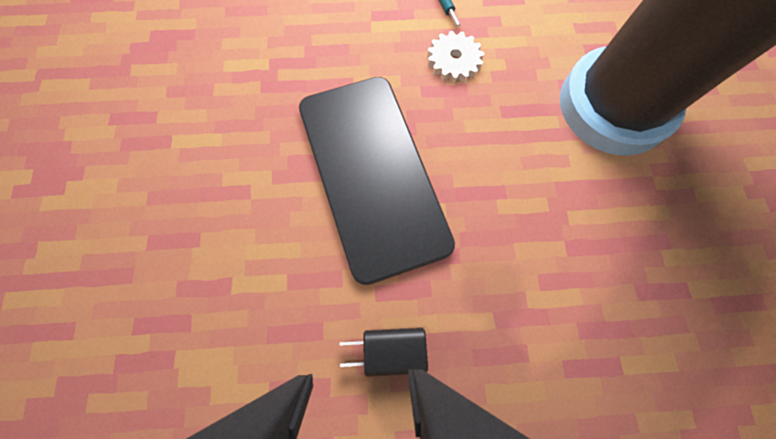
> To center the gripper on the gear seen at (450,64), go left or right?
right
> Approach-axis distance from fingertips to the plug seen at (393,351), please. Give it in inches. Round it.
4in
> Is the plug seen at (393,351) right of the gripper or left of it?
right
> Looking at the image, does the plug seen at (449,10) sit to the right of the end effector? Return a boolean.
true
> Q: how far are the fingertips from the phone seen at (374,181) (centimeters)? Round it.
17cm
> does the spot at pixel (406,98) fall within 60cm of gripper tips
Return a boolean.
true
